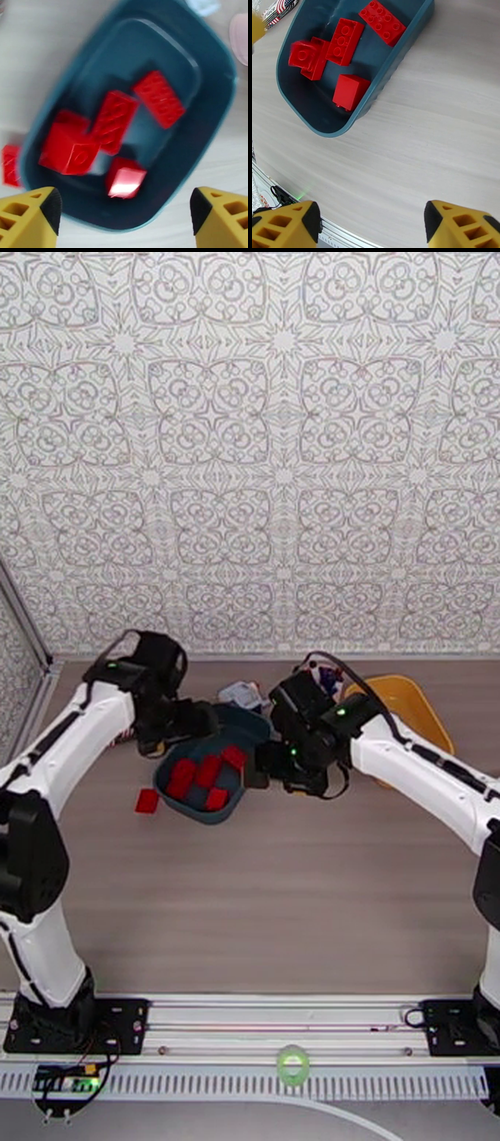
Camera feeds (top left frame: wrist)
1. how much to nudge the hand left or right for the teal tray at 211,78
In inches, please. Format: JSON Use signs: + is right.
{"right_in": 4.4}
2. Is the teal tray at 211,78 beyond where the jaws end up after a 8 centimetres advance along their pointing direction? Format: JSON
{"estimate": true}
